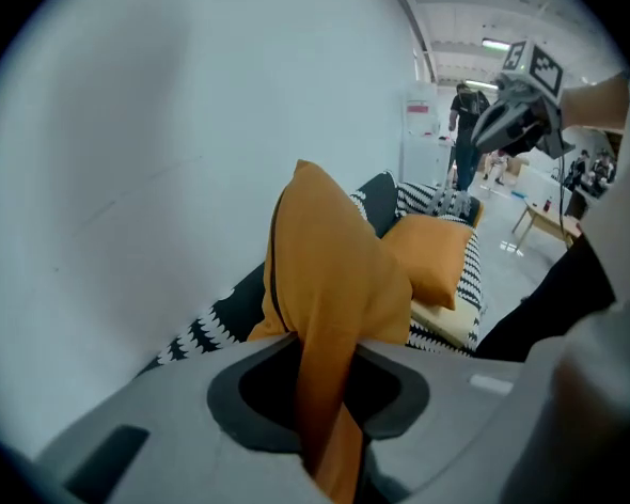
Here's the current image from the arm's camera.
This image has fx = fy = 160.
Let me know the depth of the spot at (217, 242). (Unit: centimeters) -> 31.7 centimeters
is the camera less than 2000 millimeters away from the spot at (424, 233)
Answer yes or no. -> Yes
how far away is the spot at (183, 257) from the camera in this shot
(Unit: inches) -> 10.4 inches
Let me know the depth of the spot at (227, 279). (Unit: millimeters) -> 357 millimeters
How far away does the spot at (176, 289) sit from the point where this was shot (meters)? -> 0.264 meters
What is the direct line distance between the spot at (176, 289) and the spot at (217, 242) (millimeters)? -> 130 millimeters
